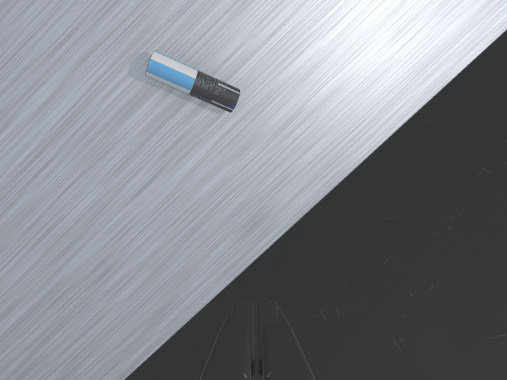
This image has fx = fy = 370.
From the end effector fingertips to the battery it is 18.4 cm.
